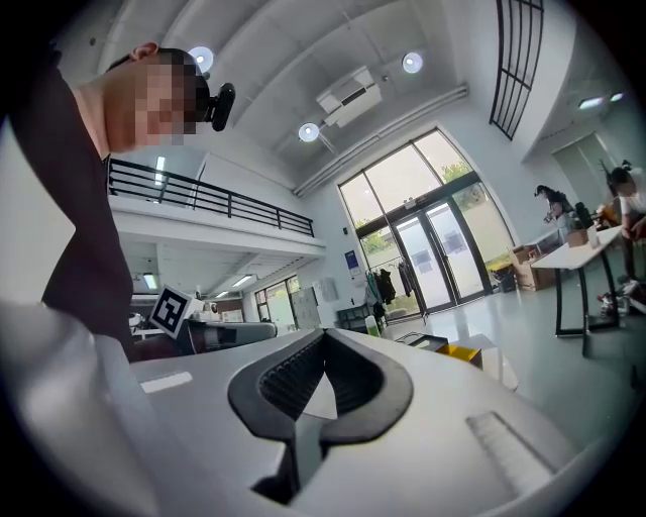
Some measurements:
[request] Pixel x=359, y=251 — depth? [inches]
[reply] 153.6 in
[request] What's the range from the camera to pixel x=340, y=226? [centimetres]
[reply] 430.0 cm
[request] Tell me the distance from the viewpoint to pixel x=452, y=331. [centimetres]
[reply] 182.7 cm
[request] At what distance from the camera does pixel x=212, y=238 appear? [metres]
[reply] 2.122 m
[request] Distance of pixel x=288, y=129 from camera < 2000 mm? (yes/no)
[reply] No
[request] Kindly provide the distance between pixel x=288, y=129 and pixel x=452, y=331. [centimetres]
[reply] 616.7 cm
